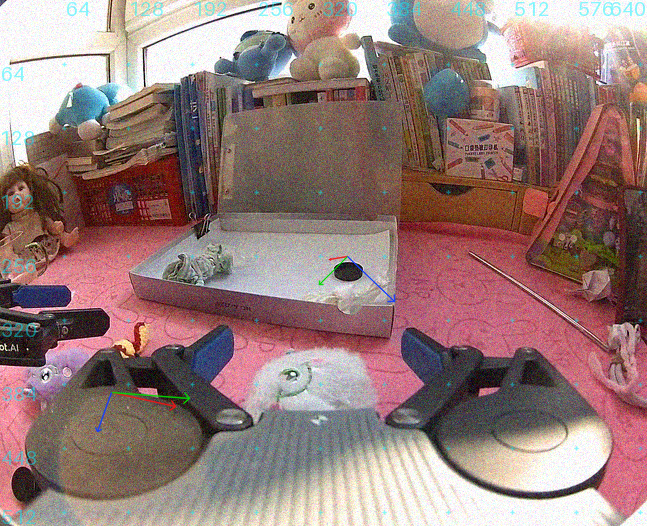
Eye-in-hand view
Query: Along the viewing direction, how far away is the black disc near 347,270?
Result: About 0.351 m.
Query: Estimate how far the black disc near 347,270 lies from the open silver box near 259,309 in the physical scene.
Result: Roughly 0.124 m in a straight line.
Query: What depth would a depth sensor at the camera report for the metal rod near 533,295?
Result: It's roughly 0.285 m from the lens.
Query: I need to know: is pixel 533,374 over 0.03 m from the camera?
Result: yes
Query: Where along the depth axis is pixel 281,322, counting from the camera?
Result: Around 0.272 m.
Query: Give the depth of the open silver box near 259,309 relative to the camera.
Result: It's roughly 0.271 m from the lens.
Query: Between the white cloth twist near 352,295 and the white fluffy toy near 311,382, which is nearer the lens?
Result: The white fluffy toy is closer.
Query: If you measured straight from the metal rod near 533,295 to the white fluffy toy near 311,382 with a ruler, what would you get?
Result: About 0.282 m apart.
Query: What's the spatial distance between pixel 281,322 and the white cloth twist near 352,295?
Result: It's about 0.070 m.
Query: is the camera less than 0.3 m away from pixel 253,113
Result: no
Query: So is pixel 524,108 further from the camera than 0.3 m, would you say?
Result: yes
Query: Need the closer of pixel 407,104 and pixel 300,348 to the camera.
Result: Pixel 300,348.
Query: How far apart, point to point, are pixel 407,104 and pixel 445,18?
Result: Estimated: 0.191 m.
